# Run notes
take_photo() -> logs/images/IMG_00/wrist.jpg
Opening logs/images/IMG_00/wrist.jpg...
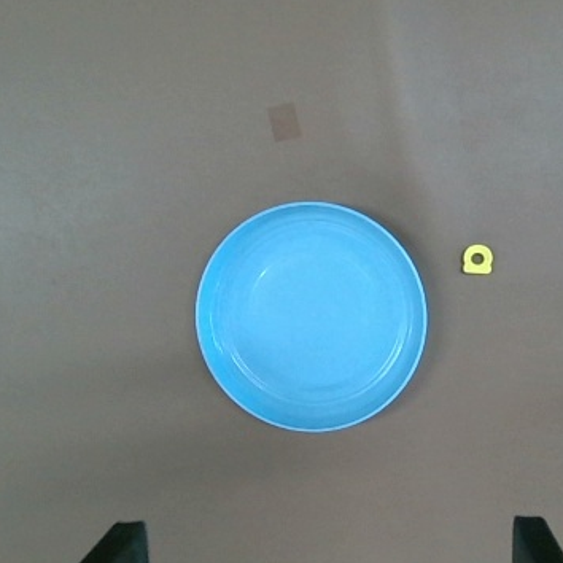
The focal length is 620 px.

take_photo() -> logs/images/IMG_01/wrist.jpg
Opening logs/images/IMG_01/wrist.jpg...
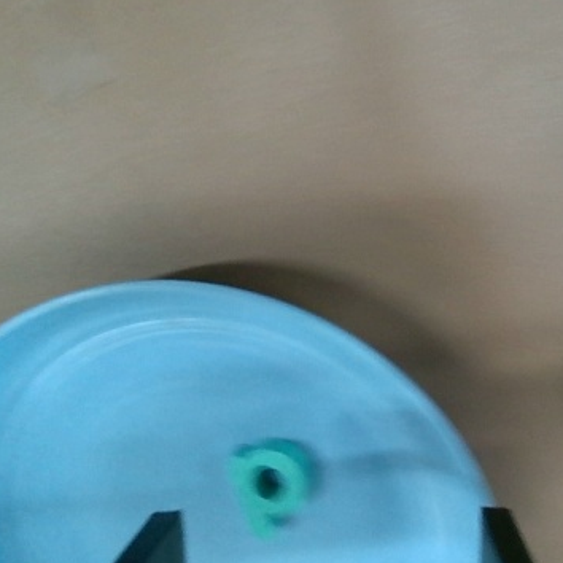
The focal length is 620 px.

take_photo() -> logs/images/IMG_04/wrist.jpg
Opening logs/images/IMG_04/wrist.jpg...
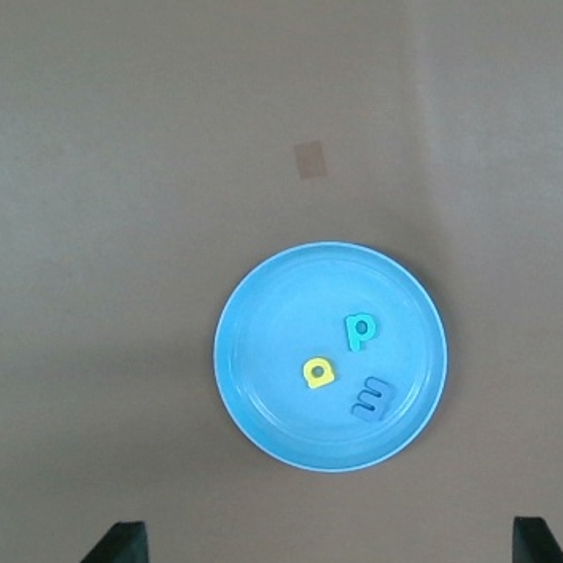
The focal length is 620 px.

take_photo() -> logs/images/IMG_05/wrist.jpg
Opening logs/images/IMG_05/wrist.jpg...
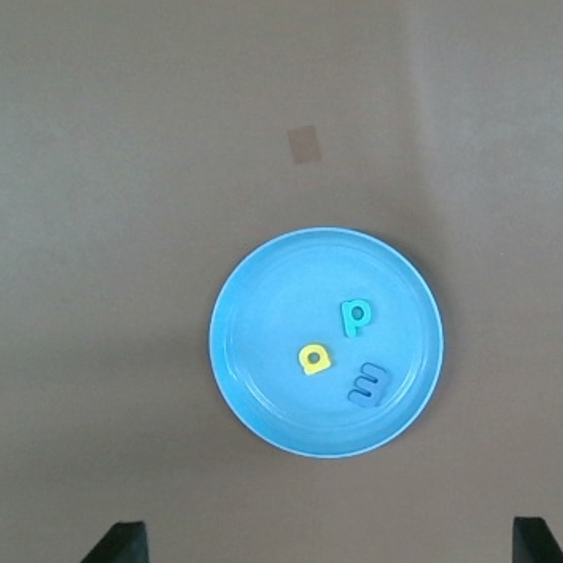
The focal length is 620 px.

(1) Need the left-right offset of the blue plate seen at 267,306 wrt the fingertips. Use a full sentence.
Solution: To be in line with the blue plate seen at 267,306, the fingertips should slide 8.1 cm left.
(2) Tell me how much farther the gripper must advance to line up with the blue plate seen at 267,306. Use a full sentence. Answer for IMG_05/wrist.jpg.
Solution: The axial distance from the jaws to the blue plate seen at 267,306 is 37.4 cm.
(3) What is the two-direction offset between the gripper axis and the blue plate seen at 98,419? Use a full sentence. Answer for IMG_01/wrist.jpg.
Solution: The alignment correction needed for the blue plate seen at 98,419 in the tool frame is 8.1 cm left and 1.8 cm up.
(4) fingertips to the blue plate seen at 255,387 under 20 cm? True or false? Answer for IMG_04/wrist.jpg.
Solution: false
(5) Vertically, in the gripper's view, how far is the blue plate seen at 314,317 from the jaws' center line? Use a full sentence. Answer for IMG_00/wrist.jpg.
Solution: The up/down offset of the blue plate seen at 314,317 from the tool axis, in the gripper frame, is 1.2 cm up.
